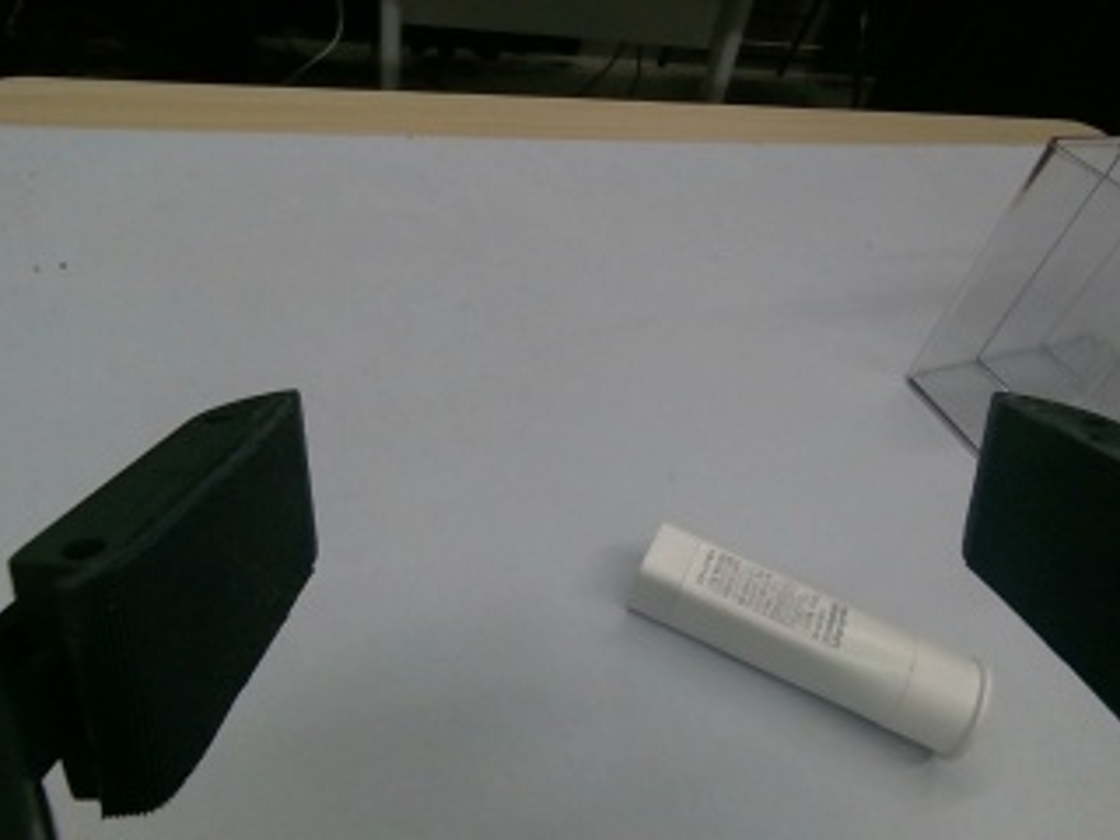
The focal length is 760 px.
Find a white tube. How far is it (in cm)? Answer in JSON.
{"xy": [810, 638], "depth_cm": 19.2}
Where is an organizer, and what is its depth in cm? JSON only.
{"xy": [1118, 292], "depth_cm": 23.8}
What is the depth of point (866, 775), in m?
0.191
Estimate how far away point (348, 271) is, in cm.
29.9
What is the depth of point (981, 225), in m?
0.425
